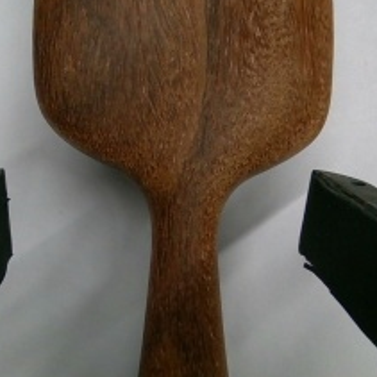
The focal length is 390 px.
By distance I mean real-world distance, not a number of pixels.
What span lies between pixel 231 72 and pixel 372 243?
5.0 cm

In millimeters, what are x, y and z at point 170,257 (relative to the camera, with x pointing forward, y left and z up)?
(96, 5, -17)

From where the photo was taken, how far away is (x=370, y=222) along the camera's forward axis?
3.21 inches

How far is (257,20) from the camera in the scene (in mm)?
101

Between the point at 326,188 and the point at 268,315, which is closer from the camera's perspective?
the point at 326,188

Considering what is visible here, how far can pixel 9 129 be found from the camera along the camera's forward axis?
0.401 ft

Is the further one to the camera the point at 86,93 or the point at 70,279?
the point at 70,279

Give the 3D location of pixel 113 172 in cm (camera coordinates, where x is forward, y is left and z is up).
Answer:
(12.7, 2.5, 0.5)

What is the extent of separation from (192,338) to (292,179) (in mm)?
69

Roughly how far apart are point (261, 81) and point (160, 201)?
0.039 meters

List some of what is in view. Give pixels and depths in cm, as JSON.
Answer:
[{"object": "handle", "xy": [183, 281], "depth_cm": 9.6}]

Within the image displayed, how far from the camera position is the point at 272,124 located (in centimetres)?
10.2

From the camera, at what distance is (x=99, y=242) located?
12.0 cm

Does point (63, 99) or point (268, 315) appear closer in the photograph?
point (63, 99)

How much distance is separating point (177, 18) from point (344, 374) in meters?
0.117

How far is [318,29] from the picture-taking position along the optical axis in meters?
0.110

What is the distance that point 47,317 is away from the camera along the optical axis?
112mm

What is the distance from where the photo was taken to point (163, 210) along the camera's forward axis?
9.6 centimetres
